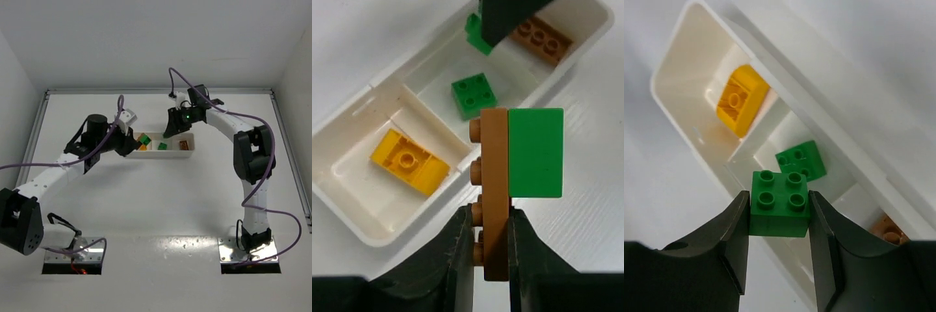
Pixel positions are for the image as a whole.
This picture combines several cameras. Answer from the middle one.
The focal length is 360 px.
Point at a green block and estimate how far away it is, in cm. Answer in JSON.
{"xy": [535, 153], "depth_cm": 12.2}
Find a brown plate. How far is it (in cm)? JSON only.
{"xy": [494, 162], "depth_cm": 12.3}
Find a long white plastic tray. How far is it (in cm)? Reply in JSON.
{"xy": [341, 176], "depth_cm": 30.4}
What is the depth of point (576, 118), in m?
0.353
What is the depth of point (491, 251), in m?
0.127
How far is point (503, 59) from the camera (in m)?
0.351
